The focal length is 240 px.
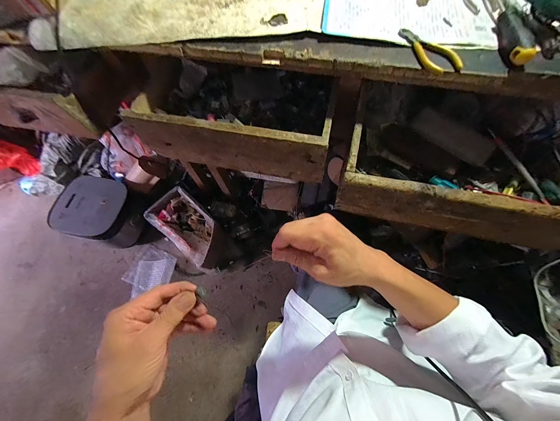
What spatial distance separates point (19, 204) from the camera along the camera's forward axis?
1.27 metres

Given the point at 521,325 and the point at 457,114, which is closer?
the point at 457,114

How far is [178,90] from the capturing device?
52.0cm

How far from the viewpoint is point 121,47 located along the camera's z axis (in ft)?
1.41

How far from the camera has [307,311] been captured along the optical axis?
1.675 ft

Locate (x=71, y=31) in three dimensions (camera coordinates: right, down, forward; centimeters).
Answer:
(-38.5, -32.9, 44.0)

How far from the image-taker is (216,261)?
100.5 centimetres

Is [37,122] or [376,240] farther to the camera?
[376,240]

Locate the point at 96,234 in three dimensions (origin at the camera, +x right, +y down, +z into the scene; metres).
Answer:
(-0.721, 0.096, 0.940)

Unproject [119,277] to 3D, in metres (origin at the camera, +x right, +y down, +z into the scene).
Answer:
(-0.737, 0.306, 1.094)

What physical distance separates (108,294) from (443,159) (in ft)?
4.36

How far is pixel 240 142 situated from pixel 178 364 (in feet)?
3.10

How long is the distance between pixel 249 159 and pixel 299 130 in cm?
11.7

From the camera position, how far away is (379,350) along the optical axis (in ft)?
1.26

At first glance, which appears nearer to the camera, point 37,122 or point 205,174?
point 37,122

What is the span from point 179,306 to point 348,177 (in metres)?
0.30

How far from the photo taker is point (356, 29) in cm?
38.6

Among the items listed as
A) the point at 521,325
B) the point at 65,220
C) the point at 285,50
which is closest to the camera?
the point at 285,50

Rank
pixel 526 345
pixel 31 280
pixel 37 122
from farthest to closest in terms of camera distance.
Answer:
pixel 31 280
pixel 37 122
pixel 526 345

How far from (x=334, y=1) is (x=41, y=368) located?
1586 mm

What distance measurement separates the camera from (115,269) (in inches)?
43.74

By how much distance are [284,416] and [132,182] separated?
1.01 m

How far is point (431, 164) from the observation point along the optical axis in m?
0.47
